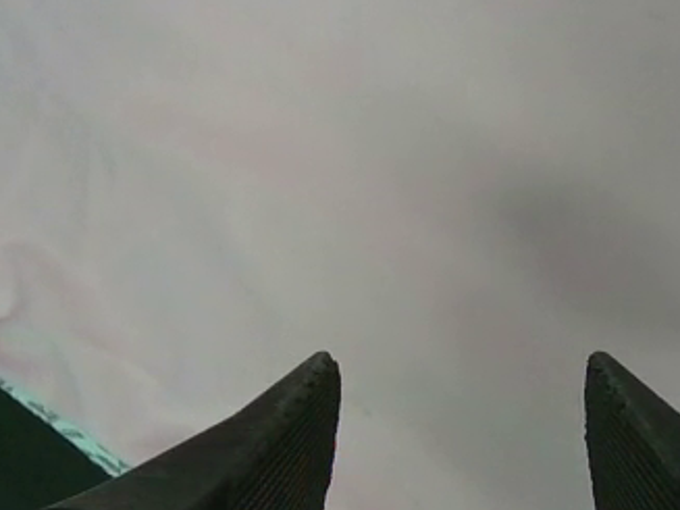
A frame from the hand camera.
What is the distance between the camera and point <346, 255> in centimetres? -> 23.1
What is the distance between the camera and point <572, 175> in centimetres? -> 19.1
What is the distance between the camera and point <192, 463> in centimetres? -> 9.6
What is the distance between the camera and point <300, 69> in centimetres? -> 22.1
What is the distance between the camera and point <633, 167> in centimetres? -> 18.3
What is the distance between the camera and point <140, 340> in centimetres? -> 28.3
